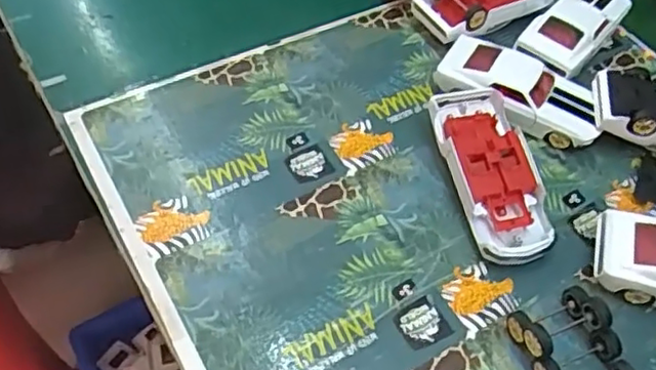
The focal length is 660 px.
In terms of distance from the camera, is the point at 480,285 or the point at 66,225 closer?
the point at 480,285

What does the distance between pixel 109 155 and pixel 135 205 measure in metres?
0.049

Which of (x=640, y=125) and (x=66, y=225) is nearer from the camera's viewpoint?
(x=640, y=125)

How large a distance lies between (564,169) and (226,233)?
0.248 metres

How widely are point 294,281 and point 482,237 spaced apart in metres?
0.124

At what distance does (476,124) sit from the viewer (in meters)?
0.467

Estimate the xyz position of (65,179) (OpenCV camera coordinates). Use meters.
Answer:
(-0.344, -0.007, 0.895)

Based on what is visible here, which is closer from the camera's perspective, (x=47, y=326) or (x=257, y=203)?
(x=257, y=203)

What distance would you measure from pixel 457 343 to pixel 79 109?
31.7 cm

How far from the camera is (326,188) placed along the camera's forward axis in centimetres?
46.2

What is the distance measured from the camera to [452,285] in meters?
0.416

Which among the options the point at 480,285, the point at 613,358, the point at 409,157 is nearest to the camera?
the point at 613,358

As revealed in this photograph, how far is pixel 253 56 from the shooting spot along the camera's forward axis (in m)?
0.538

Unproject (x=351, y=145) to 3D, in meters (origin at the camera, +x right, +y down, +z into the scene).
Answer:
(0.017, -0.029, 0.485)

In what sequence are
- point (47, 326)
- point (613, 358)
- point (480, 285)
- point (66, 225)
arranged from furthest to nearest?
1. point (47, 326)
2. point (66, 225)
3. point (480, 285)
4. point (613, 358)

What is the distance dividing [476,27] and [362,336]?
0.898 ft

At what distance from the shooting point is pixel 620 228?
1.365ft

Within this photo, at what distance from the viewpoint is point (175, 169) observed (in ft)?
1.537

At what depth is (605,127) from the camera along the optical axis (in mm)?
466

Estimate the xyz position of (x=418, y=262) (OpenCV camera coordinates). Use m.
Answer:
(0.059, 0.051, 0.427)

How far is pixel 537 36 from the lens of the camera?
52.3 cm

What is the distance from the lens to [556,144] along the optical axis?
1.588 feet

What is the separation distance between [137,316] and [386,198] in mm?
817
